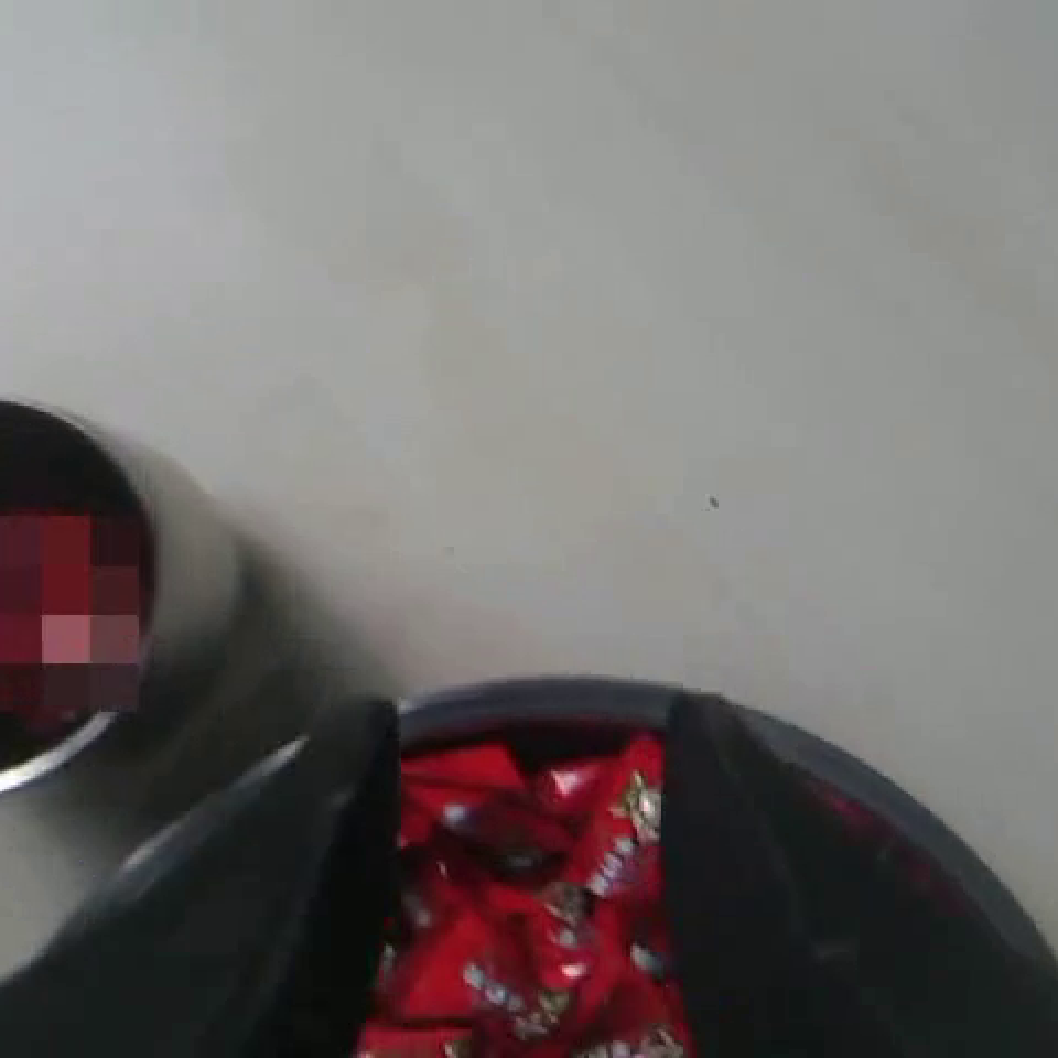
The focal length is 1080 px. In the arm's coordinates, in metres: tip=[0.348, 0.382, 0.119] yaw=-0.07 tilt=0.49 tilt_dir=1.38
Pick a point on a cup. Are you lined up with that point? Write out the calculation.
Cup: at (181, 549)
Going straight down, the gripper lands at: (493, 707)
Gap right in the picture ≈ -0.056 m
Gap up in the picture ≈ 0.027 m
Picture right, in the arm's axes = (cos(yaw), sin(yaw)) = (cos(-0.07), sin(-0.07)) = (0.998, -0.070)
Picture up, in the arm's axes = (-sin(yaw), cos(yaw)) = (0.070, 0.998)
Move = gap right × picture right + gap up × picture up = -0.056 × (0.998, -0.070) + 0.027 × (0.070, 0.998) = (-0.054, 0.031) m
Target = tip + move = (0.348, 0.382) + (-0.054, 0.031) = (0.294, 0.413) m
Length of the move = √((-0.054)² + 0.031²) = 0.062 m
Lined up (within 0.02 m)? 0.062 ≥ 0.02, so no
